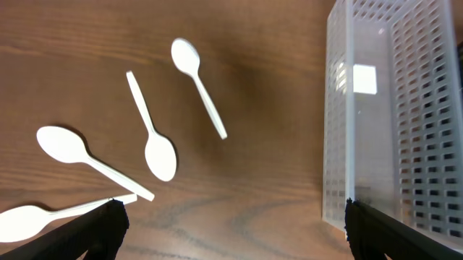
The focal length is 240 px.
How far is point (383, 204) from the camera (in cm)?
32.0
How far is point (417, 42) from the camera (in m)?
0.318
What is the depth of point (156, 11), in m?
0.364
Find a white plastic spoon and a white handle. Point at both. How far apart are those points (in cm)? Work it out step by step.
White plastic spoon: at (24, 219), depth ≈ 28.7 cm
White handle: at (111, 173), depth ≈ 30.7 cm
Offset in the image plane ≈ 11.1 cm
Depth offset = 30.7 - 28.7 = 2.0 cm
Total distance = √(offset in the image plane² + depth offset²) = √(11.1² + 2.0²) = 11.3 cm
